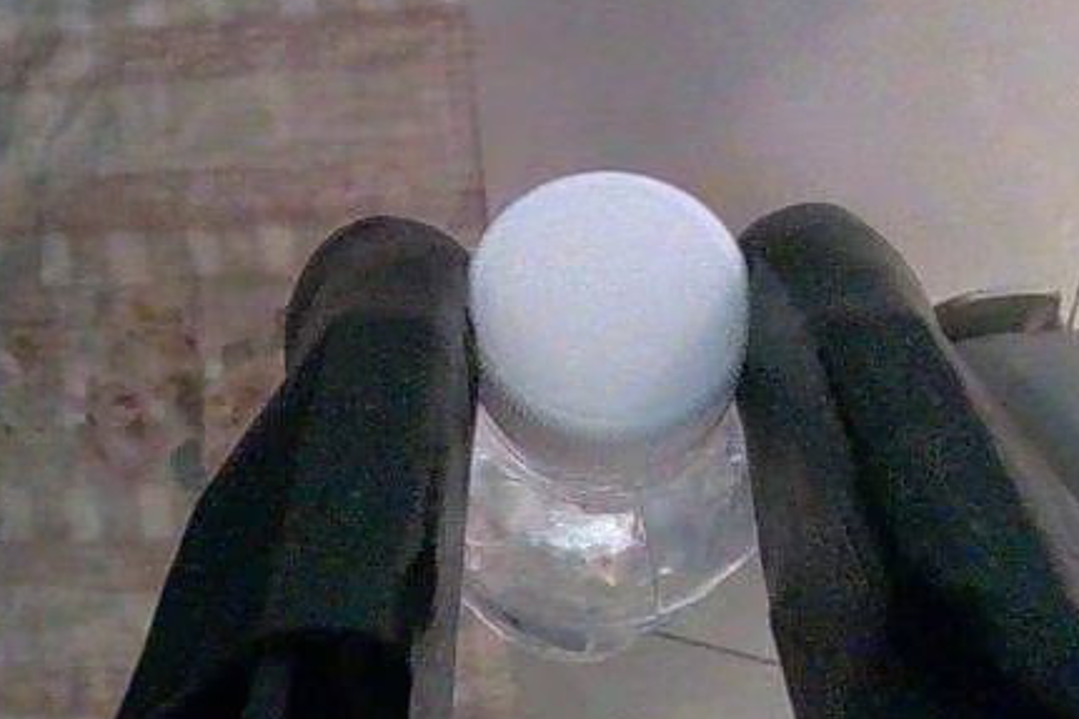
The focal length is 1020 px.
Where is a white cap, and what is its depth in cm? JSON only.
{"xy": [609, 311], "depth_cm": 9.0}
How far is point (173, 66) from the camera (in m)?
0.657
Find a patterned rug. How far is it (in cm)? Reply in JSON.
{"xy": [178, 176], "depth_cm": 66.6}
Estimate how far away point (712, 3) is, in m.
0.609
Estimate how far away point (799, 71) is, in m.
0.607
